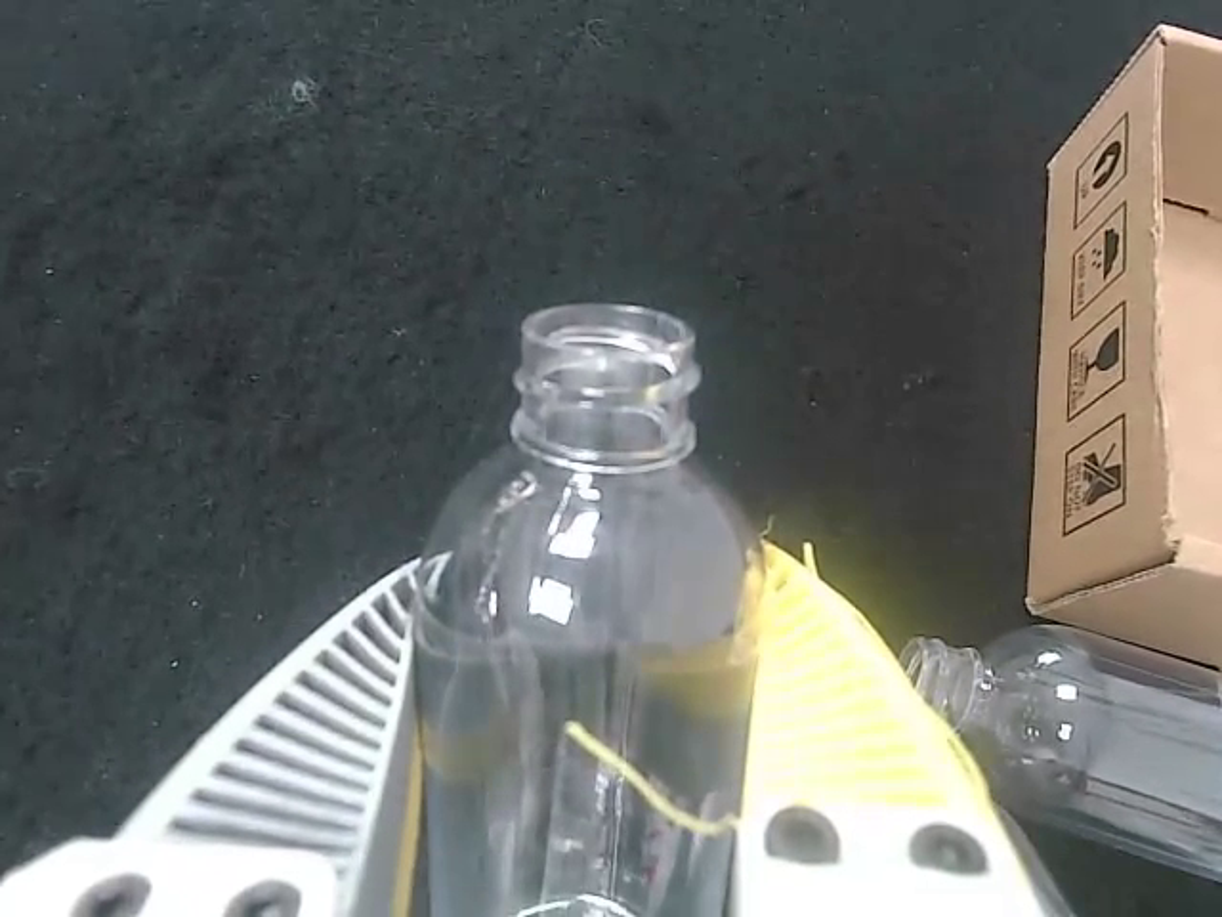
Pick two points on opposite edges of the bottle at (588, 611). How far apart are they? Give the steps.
True size ≈ 4.0 cm
Endpoints: (415, 611), (751, 611)
Size in pixels = 751 - 415 = 336 px
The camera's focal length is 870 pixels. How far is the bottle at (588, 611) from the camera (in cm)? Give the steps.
Depth = focal length · true size / size in pixels = 870 · 4.0 / 336 = 10.4 cm
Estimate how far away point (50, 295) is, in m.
0.218
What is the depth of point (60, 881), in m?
0.070
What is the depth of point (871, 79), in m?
0.282
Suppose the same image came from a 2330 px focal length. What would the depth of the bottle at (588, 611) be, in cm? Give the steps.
Depth = focal length · true size / size in pixels = 2330 · 4.0 / 336 = 27.7 cm
